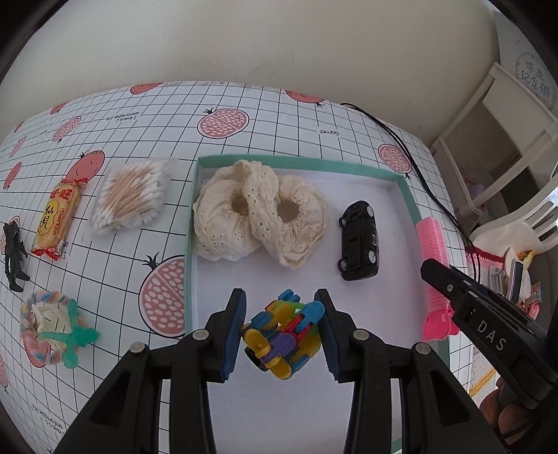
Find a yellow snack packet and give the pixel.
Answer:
[58,220]

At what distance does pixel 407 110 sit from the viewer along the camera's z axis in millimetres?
290

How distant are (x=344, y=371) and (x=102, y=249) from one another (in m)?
0.204

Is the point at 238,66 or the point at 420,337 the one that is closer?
the point at 420,337

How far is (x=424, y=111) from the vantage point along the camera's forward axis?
0.275m

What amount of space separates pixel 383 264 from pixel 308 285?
0.266 ft

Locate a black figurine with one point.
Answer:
(14, 253)

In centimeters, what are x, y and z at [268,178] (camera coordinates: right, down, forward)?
(-0.7, -4.5, 15.2)

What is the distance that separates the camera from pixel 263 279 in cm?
16.3

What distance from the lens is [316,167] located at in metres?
0.204

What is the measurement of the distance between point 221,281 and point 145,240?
78 millimetres

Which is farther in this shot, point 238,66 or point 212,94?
point 238,66

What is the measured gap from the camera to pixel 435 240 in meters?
0.136

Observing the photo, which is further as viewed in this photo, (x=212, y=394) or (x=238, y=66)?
(x=238, y=66)

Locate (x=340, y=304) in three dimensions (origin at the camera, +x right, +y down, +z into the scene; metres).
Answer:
(0.051, 0.053, 0.166)

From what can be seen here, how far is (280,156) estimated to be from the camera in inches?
7.41

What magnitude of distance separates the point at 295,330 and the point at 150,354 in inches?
2.57

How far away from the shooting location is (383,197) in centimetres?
22.7

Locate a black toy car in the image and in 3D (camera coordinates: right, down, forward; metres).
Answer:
[359,241], at (0.068, 0.001, 0.170)

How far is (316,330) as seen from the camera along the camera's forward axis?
9.9 cm
